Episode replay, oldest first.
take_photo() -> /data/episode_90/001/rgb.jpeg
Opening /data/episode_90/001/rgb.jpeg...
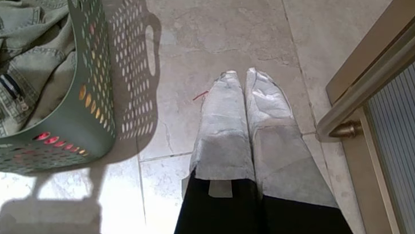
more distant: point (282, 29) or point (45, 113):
point (282, 29)
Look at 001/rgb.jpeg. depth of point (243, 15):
29.5 inches
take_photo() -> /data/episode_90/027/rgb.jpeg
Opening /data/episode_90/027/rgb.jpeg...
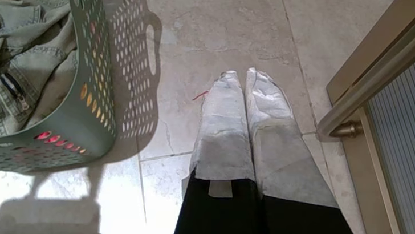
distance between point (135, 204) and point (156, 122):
5.8 inches
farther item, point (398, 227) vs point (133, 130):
point (133, 130)
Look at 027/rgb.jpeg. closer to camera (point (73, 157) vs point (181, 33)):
point (73, 157)
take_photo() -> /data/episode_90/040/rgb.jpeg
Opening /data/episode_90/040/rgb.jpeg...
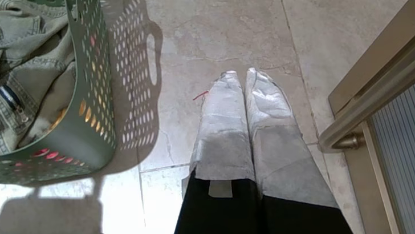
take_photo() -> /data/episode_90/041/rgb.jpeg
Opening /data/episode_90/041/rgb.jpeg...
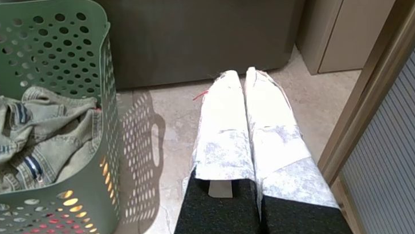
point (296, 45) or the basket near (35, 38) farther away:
point (296, 45)
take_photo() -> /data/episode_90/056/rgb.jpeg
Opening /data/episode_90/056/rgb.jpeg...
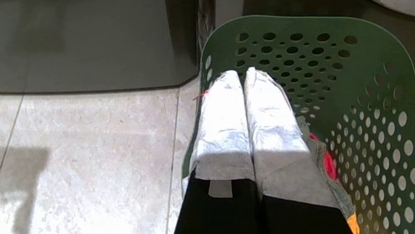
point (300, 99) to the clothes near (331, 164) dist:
4.9 inches
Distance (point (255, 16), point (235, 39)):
1.8 inches
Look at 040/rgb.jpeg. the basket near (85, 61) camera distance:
17.2 inches
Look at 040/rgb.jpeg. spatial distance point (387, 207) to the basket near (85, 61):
18.6 inches
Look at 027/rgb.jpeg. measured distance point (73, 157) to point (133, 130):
5.1 inches
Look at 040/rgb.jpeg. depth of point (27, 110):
22.6 inches
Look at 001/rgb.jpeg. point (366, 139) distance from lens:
22.5 inches
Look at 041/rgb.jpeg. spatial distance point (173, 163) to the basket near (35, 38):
14.9 inches
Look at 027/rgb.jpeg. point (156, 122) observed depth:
26.9 inches
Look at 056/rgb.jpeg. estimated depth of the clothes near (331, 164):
25.3 inches
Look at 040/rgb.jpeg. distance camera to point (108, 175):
25.8 inches
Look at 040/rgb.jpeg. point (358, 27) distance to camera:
29.2 inches
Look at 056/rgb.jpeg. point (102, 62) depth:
26.8 inches
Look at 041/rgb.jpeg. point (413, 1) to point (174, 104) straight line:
25.7 inches
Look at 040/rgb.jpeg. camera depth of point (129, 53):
28.6 inches
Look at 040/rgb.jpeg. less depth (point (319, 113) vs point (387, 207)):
point (387, 207)
